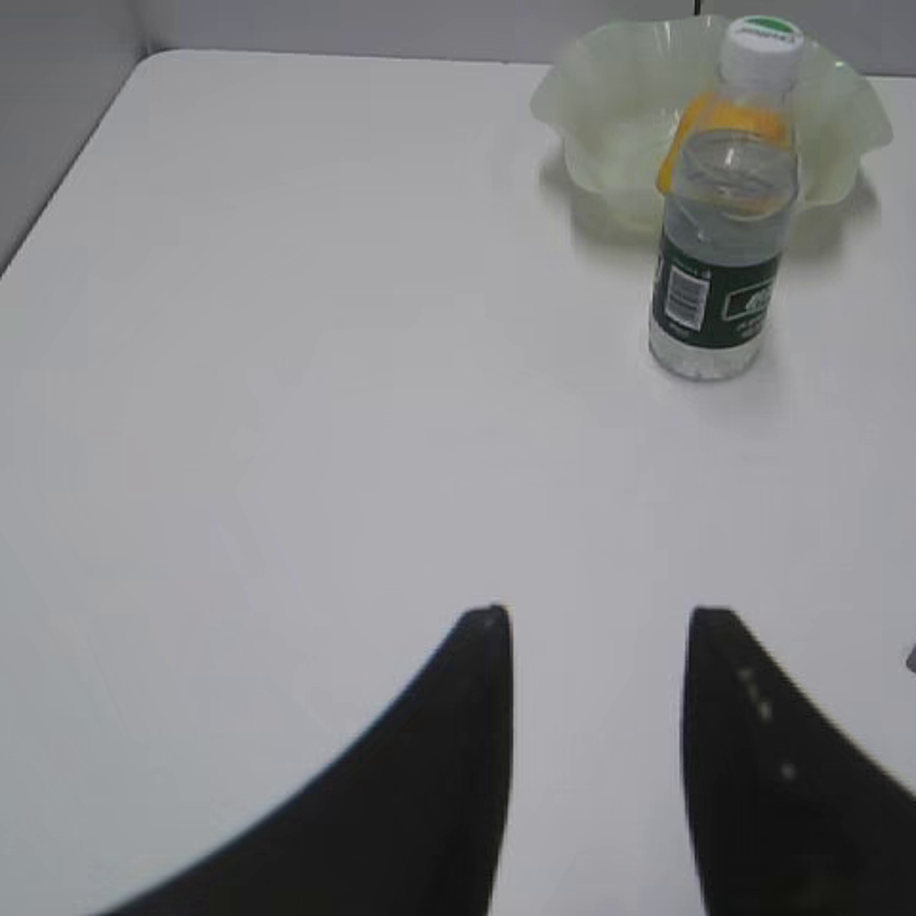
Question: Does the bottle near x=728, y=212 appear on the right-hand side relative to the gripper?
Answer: Yes.

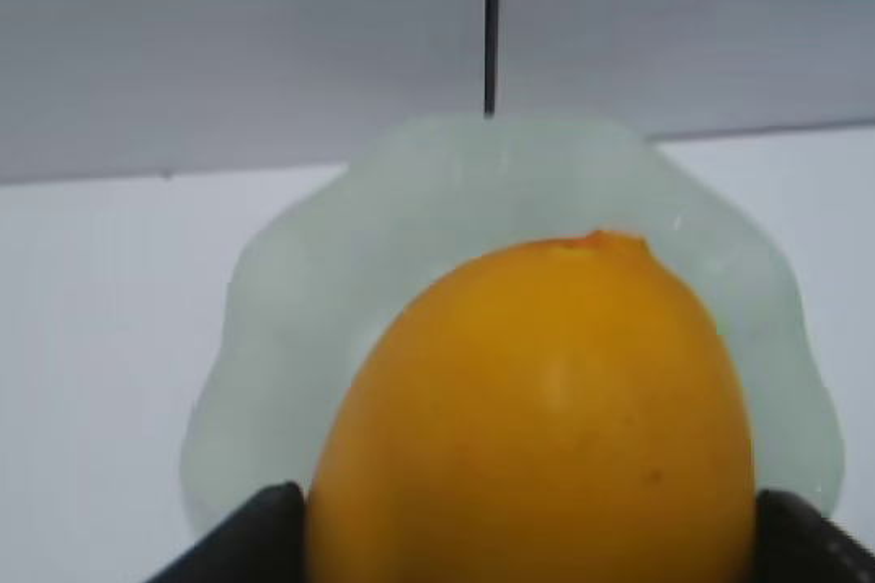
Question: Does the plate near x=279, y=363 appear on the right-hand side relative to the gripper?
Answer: No.

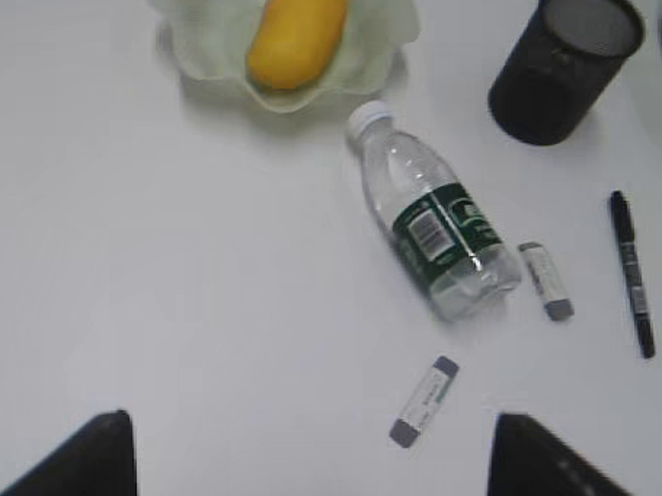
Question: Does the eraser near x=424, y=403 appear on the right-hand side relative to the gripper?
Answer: Yes.

